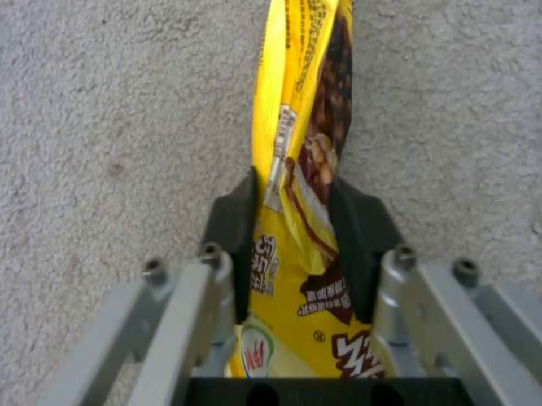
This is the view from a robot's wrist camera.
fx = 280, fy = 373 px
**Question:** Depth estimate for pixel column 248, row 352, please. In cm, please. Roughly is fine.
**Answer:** approx. 12 cm

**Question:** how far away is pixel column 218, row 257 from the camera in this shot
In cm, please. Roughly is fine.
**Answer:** approx. 8 cm

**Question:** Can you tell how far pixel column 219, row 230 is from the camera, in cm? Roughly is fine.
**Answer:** approx. 9 cm

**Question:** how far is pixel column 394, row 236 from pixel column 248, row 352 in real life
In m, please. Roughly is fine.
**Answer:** approx. 0.07 m

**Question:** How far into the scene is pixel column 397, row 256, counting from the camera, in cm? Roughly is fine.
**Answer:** approx. 8 cm

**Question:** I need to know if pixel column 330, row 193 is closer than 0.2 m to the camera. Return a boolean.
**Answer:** true

